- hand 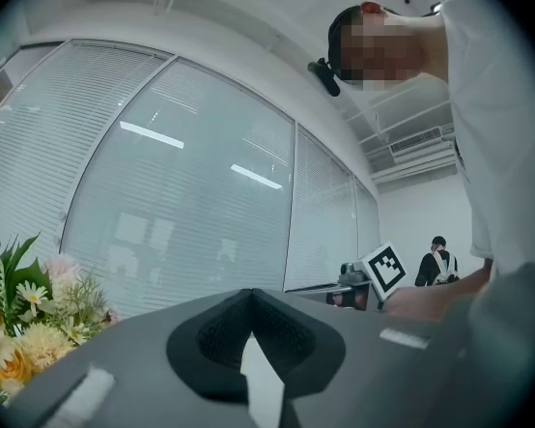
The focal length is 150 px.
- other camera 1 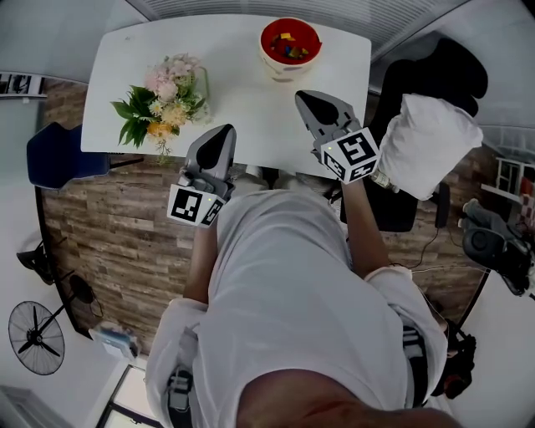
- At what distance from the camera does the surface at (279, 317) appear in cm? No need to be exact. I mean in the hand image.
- about 7 centimetres
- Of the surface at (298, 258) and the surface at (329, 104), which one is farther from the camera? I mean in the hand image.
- the surface at (329, 104)
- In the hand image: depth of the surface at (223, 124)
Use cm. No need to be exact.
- about 75 centimetres
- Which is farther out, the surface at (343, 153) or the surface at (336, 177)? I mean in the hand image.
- the surface at (343, 153)
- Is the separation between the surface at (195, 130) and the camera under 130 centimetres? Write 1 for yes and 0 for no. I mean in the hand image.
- 1
